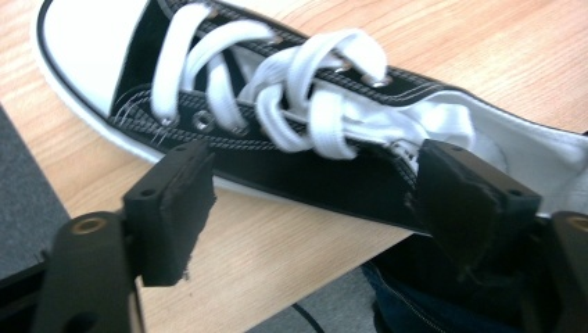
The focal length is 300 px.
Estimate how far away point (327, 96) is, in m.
0.131
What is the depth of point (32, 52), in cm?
16.6
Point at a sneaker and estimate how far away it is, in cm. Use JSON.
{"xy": [176, 72], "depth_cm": 13.3}
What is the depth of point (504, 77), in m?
0.186
